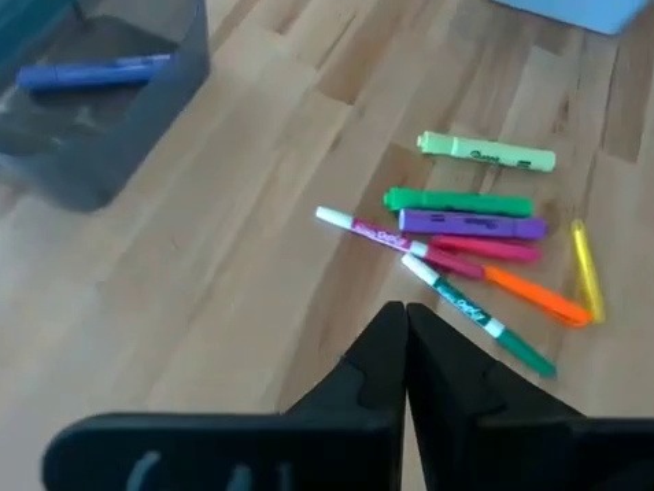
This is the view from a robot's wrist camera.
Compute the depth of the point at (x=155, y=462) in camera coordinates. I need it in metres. 0.036 m
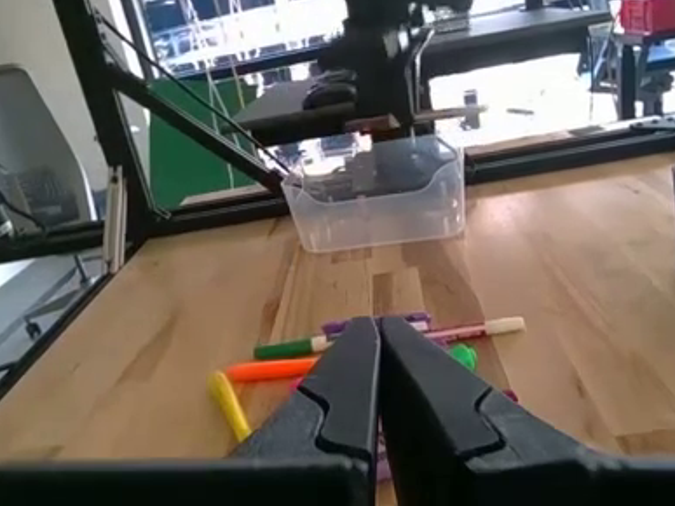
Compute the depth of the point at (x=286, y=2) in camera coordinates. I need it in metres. 3.400 m
